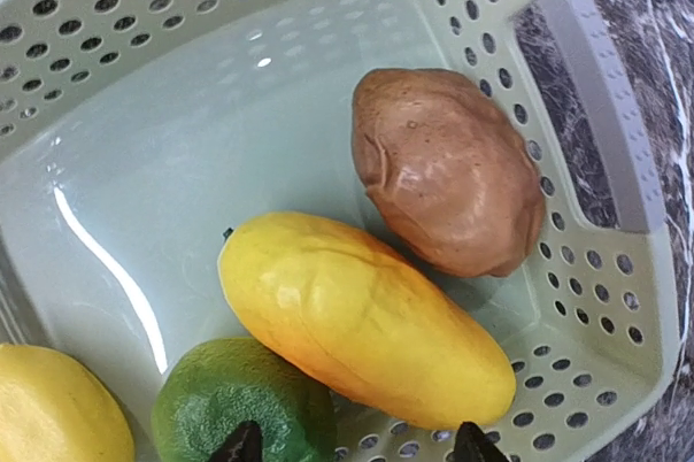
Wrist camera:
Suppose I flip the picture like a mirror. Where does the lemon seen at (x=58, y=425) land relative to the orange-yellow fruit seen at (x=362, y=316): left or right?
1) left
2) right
2
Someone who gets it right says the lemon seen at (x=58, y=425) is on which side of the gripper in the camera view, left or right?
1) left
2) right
1
